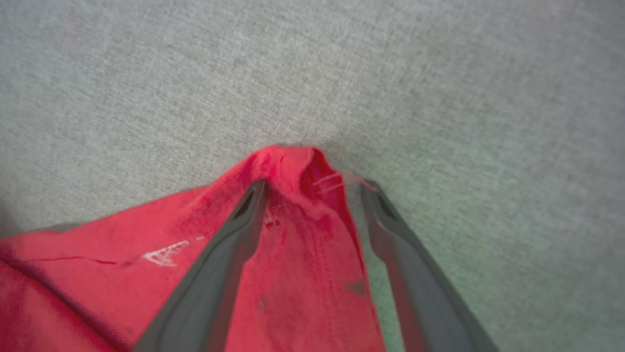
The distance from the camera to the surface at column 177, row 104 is 9.6 cm.
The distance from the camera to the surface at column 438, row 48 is 8.5 cm.
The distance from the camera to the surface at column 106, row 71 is 9.7 cm.
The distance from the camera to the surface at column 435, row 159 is 9.2 cm.
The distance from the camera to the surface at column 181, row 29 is 9.1 cm.
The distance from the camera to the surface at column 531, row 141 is 8.8 cm.
